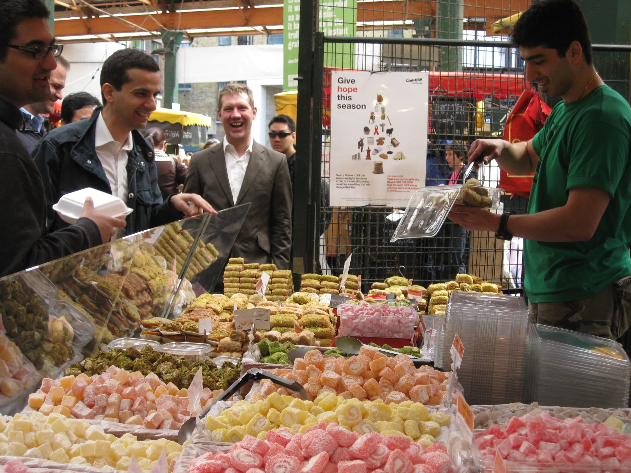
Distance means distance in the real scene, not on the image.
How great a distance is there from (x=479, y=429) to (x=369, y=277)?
276 cm

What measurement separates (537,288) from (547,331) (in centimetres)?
45

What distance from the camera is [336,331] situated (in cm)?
295

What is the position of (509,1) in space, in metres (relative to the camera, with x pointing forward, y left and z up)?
(4.14, -1.48, 1.79)

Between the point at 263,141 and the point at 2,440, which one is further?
the point at 263,141

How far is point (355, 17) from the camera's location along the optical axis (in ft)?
16.9

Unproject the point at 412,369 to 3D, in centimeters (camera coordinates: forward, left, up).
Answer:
(187, -33, -46)

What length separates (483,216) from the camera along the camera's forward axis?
2289 mm

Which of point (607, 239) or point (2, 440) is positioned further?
point (607, 239)

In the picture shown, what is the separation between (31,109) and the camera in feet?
13.9

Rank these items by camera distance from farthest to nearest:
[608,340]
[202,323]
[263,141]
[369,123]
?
[263,141] → [369,123] → [202,323] → [608,340]

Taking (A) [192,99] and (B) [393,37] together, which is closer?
(B) [393,37]

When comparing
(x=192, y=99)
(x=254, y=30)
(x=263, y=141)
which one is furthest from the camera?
(x=192, y=99)

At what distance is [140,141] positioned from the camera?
10.4ft

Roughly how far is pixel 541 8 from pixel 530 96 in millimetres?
1478

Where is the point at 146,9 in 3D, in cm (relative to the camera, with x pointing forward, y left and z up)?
(1153, 359, 481)

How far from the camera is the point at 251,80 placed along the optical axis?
652 inches

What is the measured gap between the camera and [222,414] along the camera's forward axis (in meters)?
1.49

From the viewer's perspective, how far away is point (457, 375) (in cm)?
192

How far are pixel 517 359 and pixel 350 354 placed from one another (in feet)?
2.18

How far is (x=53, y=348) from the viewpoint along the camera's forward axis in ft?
6.09

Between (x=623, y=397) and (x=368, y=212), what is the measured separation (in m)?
2.44

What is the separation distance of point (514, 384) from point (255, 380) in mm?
891
